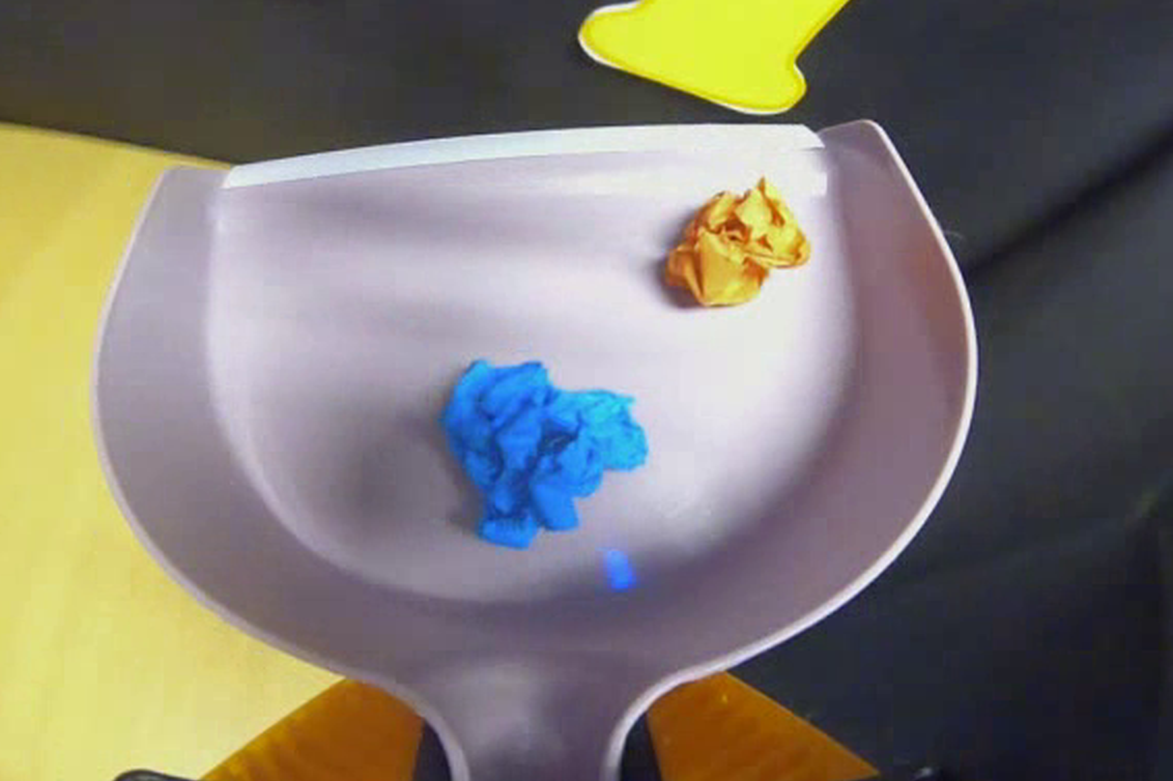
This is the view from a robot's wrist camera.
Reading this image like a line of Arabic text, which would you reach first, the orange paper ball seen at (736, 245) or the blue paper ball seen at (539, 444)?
The orange paper ball.

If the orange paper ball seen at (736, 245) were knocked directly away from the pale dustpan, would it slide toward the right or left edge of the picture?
Right.

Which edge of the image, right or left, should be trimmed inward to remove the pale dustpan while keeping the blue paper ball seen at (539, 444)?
Left.

